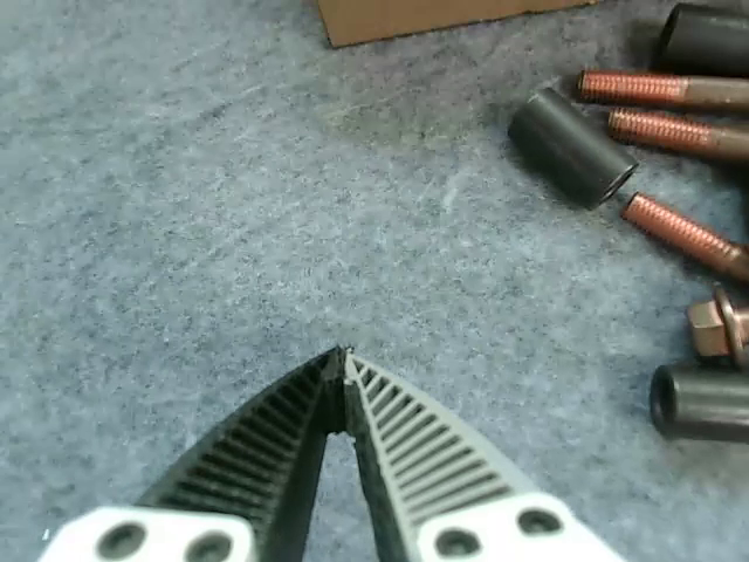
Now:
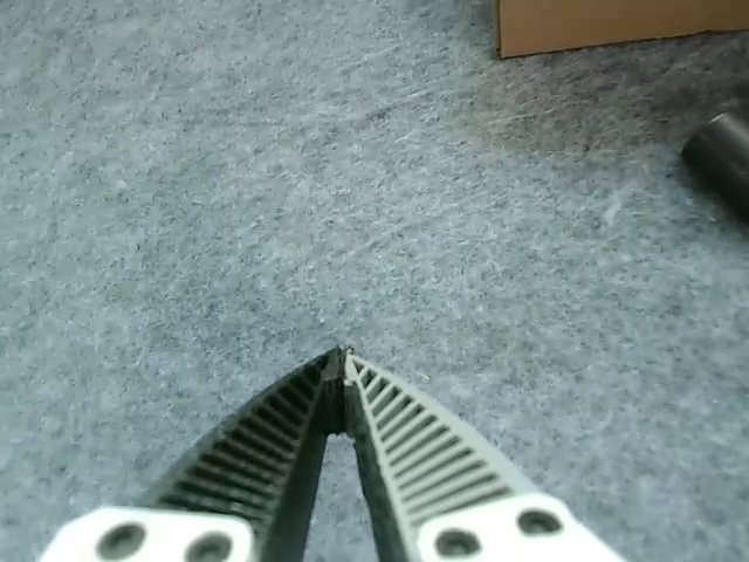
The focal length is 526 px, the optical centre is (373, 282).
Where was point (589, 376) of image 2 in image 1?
[439, 366]
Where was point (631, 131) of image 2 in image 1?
[463, 116]
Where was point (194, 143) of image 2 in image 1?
[13, 157]
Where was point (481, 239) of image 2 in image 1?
[326, 237]
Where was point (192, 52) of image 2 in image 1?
[5, 55]
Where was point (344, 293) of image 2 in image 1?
[189, 307]
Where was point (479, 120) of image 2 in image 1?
[316, 113]
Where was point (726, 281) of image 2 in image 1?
[558, 257]
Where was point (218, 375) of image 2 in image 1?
[56, 413]
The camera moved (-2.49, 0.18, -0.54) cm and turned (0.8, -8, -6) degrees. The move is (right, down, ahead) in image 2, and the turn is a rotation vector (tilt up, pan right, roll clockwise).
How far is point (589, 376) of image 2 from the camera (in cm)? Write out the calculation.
Same point in image 1: (439, 366)
Lens distortion: small
Corrected for the turn = (439, 366) rotated by (-0.8, 8, 6) degrees = (506, 386)
Shift in x = 506 - 589 = -83 px
Pixels from centre = 506 - 373 = 133 px
Depth = (focal length × move right - pixels from centre × move ahead) / shift = (526 × (-2.49) - 133 × (-0.54)) / (-83) = (-1309.74 - (-71.82)) / (-83) = -1237.92 / (-83) = 14.9 cm
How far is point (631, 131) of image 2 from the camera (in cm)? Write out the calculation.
Same point in image 1: (463, 116)
Lens distortion: small
Corrected for the turn = (463, 116) rotated by (-0.8, 8, 6) degrees = (558, 133)
Shift in x = 558 - 631 = -73 px
Pixels from centre = 558 - 373 = 185 px
Depth = (focal length × move right - pixels from centre × move ahead) / shift = (526 × (-2.49) - 185 × (-0.54)) / (-73) = (-1309.74 - (-99.9)) / (-73) = -1209.84 / (-73) = 16.6 cm
